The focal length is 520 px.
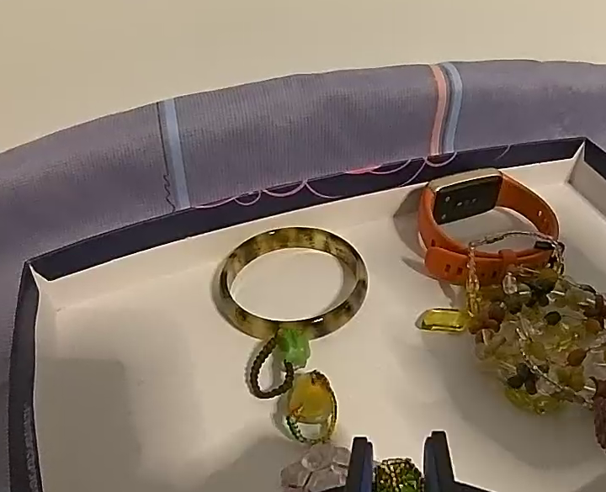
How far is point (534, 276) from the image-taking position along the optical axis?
199mm

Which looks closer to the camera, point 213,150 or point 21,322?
point 21,322

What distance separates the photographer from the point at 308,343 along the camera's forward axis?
188 millimetres

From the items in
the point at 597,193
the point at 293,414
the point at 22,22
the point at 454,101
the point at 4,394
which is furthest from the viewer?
the point at 454,101

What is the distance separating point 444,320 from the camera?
19.9 centimetres

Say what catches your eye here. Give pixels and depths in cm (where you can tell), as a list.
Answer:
- tortoiseshell bangle (294, 283)
- orange smartwatch (481, 215): 25.0 cm
- green beaded cord (399, 489)
- white tray (115, 383): 18.7 cm

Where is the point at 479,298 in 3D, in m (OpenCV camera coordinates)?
(0.070, 0.020, 0.196)

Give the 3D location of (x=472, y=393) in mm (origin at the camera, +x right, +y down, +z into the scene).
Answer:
(61, 53, 175)

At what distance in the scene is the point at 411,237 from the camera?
0.240 meters

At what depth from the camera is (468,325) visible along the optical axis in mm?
192

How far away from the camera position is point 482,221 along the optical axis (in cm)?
24.8

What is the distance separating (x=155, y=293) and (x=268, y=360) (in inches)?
2.58

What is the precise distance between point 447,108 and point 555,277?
15.4cm

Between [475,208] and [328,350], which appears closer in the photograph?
[328,350]

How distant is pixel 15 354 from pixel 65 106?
15.5 cm

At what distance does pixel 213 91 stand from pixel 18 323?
17.0 centimetres

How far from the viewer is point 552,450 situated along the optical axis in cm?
15.4

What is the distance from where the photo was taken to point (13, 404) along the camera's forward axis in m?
0.149
